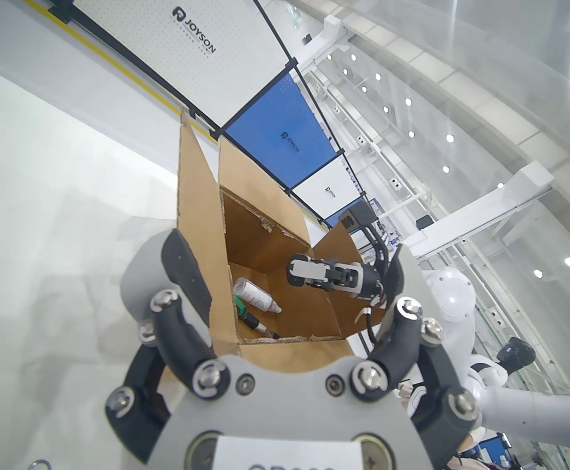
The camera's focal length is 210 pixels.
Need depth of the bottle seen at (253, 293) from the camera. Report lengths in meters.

Approximately 0.447m

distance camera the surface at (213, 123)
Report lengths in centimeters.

Approximately 230.6cm

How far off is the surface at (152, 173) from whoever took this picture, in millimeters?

Approximately 445mm

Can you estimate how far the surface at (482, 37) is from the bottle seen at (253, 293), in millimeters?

Approximately 6333mm

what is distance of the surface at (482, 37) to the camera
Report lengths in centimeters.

Approximately 355.1cm

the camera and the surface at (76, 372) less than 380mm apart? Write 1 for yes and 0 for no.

1

